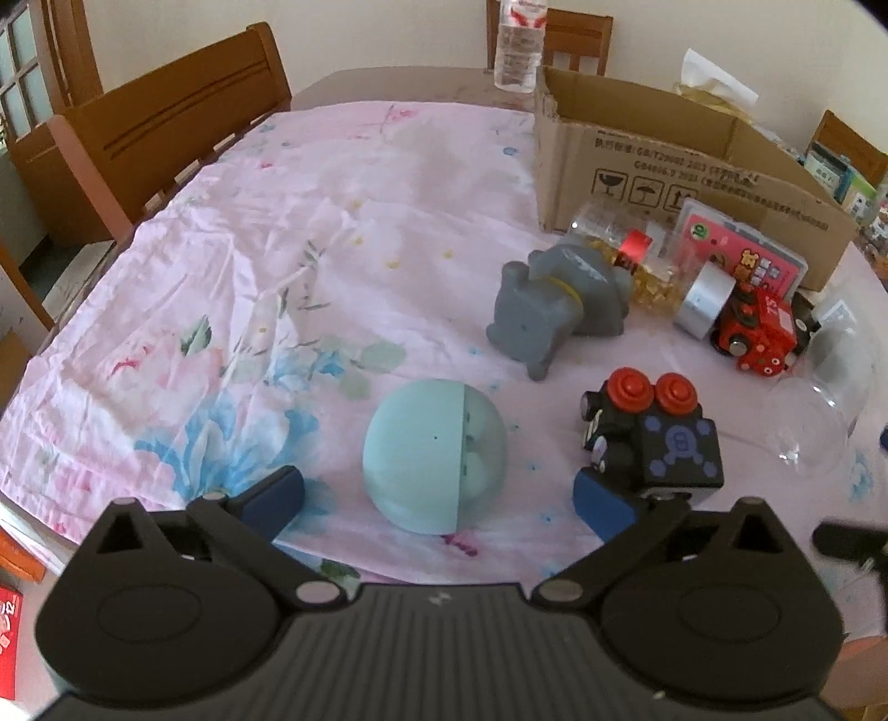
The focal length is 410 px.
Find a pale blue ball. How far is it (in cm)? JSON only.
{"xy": [436, 455], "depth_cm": 13.5}
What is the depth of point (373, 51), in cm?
103.1
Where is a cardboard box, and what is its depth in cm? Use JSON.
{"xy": [694, 167], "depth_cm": 18.7}
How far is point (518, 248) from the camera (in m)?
0.237
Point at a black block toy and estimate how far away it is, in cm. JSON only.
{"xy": [655, 444], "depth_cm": 13.0}
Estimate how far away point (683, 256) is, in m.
0.179
